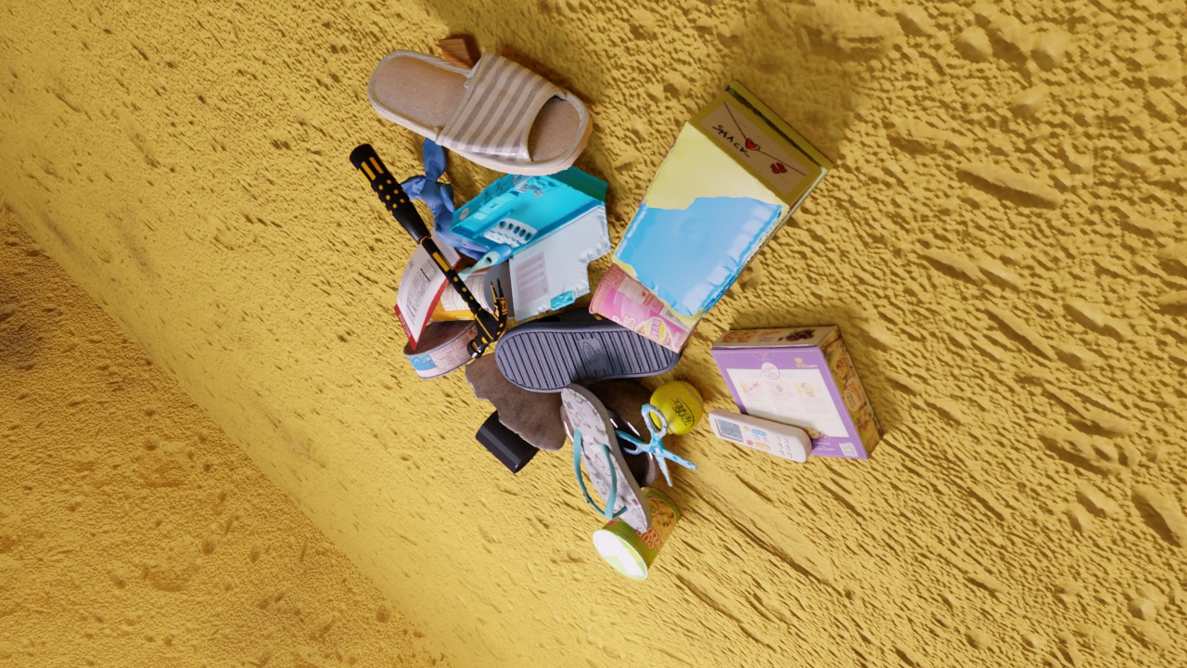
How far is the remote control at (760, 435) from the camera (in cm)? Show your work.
Edges: (709, 422), (811, 448)
Real size across the view ≈ 11.7 cm
Apparent size = √((811 - 709)² + (448 - 422)²) = 105 px
Focal length ≈ 850 px
Depth = focal length × real size / apparent size = 850 × 11.7 / 105 = 94.7 cm
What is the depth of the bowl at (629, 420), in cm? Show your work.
Edges: (607, 380), (662, 477)
Real size across the view ≈ 15.0 cm
Apparent size = √((662 - 607)² + (477 - 380)²) = 112 px
Depth = focal length × real size / apparent size = 850 × 15.0 / 112 = 113.8 cm
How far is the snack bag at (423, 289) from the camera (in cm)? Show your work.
Edges: (452, 247), (406, 334)
Real size across the view ≈ 13.6 cm
Apparent size = √((452 - 406)² + (334 - 247)²) = 98 px
Depth = focal length × real size / apparent size = 850 × 13.6 / 98 = 118.0 cm
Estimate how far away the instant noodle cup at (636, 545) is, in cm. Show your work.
Edges: (661, 491), (612, 568)
Real size across the view ≈ 13.3 cm
Apparent size = √((661 - 612)² + (568 - 491)²) = 91 px
Depth = focal length × real size / apparent size = 850 × 13.3 / 91 = 124.2 cm
